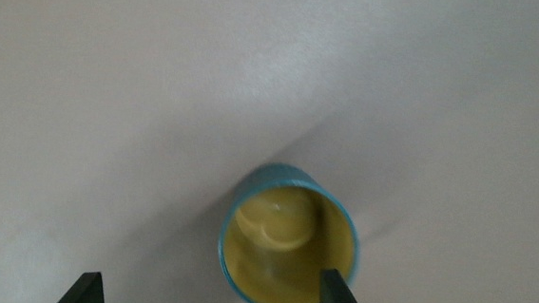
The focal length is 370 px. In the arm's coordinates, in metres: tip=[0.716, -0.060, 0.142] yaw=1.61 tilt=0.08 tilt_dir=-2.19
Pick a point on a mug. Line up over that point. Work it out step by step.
Mug: pixel (288, 237)
Spot straight below the gripper: (233, 202)
Offset right in the image ≈ 0.046 m
Offset up in the image ≈ -0.032 m
Image right, in the arm's axes = (cos(yaw), sin(yaw)) = (cos(1.61), sin(1.61)) = (-0.039, 0.999)
Image up, in the arm's axes = (-sin(yaw), cos(yaw)) = (-0.999, -0.039)
Move = offset right × image right + offset up × image up = 0.046 × (-0.039, 0.999) + (-0.032) × (-0.999, -0.039) = (0.030, 0.047) m
Goal = tip + move = (0.716, -0.060) + (0.030, 0.047) = (0.746, -0.013) m
Distance to move = √(0.030² + 0.047²) = 0.056 m
Lined up before moving (within 0.02 m)? 0.056 ≥ 0.02, so no
